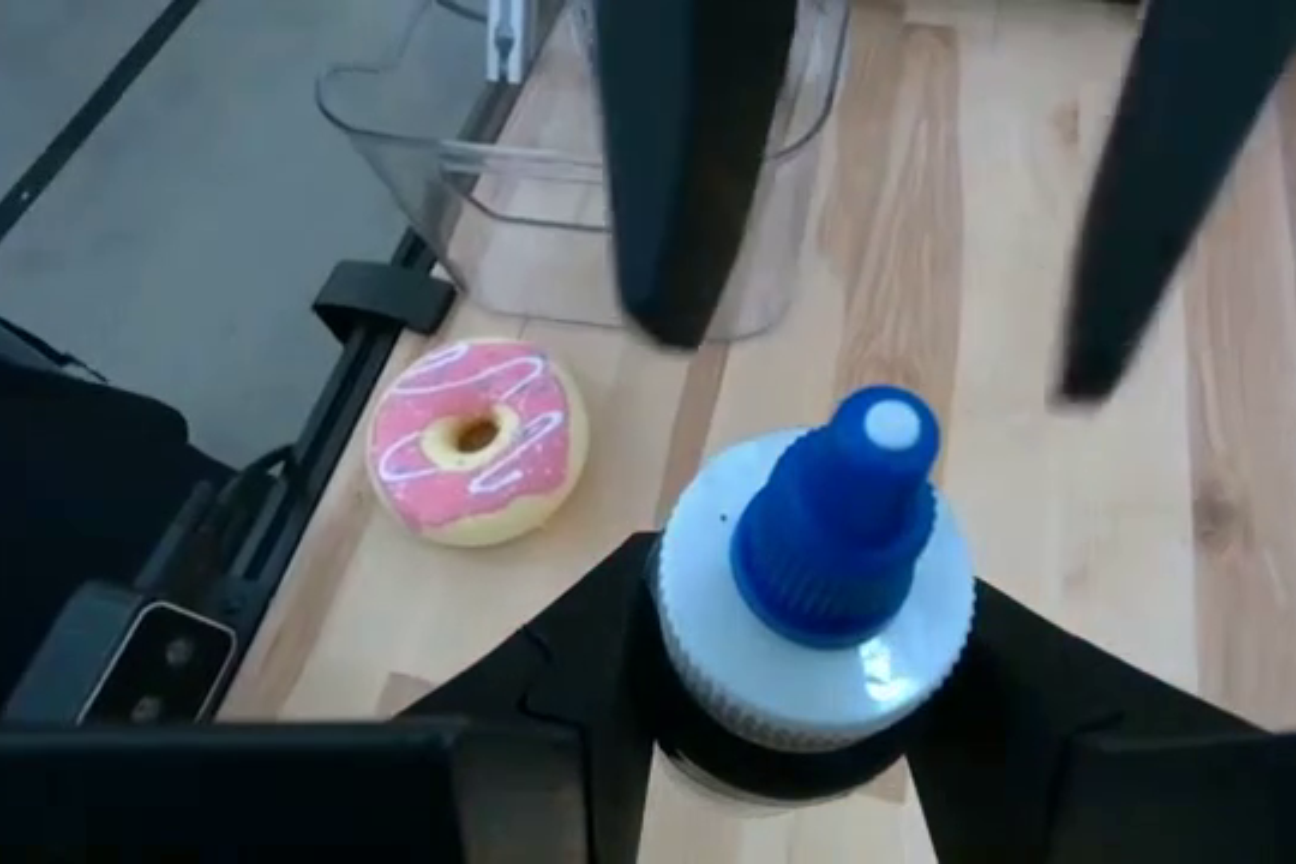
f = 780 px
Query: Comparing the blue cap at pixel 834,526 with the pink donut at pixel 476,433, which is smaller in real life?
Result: The blue cap
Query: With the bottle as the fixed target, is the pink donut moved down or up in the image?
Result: Down
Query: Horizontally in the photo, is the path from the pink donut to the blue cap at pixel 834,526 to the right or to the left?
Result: Right
